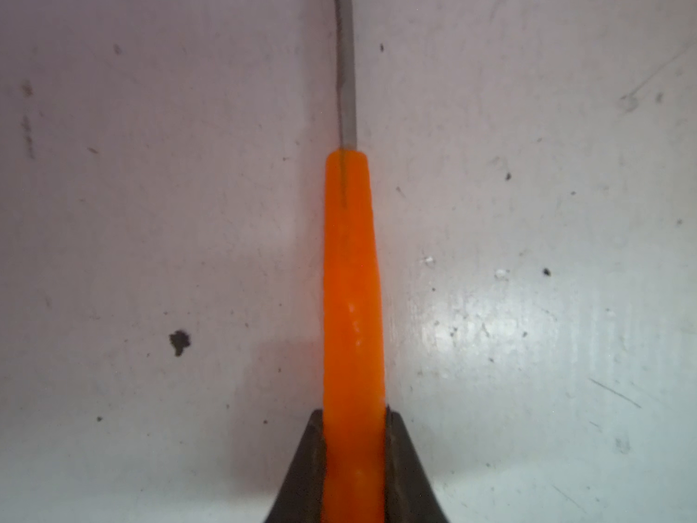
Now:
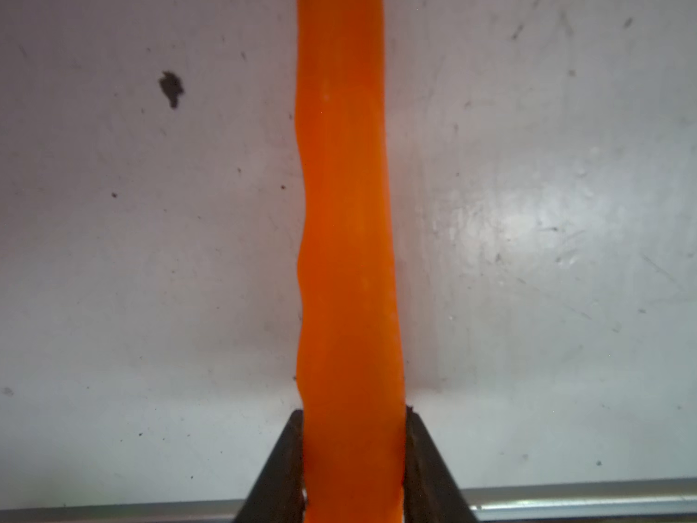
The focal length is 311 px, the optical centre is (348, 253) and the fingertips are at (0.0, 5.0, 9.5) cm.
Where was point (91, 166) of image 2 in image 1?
[83, 393]
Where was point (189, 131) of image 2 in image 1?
[188, 373]
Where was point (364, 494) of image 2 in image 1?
out of view
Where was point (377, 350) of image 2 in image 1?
out of view
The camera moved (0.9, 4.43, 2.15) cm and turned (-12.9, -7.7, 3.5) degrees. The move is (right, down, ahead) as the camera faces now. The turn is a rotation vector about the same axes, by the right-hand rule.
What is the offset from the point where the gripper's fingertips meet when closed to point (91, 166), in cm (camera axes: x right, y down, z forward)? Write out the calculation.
Same point in image 1: (83, 393)
Lens distortion: small, but non-square pixels can throw off triangulation
Estimated depth ~ 8.9 cm
Right of the camera ~ -7.4 cm
Down from the camera ~ -2.3 cm
From the fingertips = (right, down, depth) - fingertips = (-7.4, -2.3, 8.9) - (0.0, 5.0, 9.5) = (-7.4, -7.3, -0.6) cm
Would closing now pinch that exact spot? no
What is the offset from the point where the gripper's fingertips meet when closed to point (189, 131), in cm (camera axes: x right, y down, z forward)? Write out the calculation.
Same point in image 1: (188, 373)
Lens distortion: small, but non-square pixels can throw off triangulation
Estimated depth ~ 8.2 cm
Right of the camera ~ -4.2 cm
Down from the camera ~ -3.0 cm
From the fingertips = (right, down, depth) - fingertips = (-4.2, -3.0, 8.2) - (0.0, 5.0, 9.5) = (-4.2, -8.0, -1.3) cm
Would closing now pinch that exact spot? no
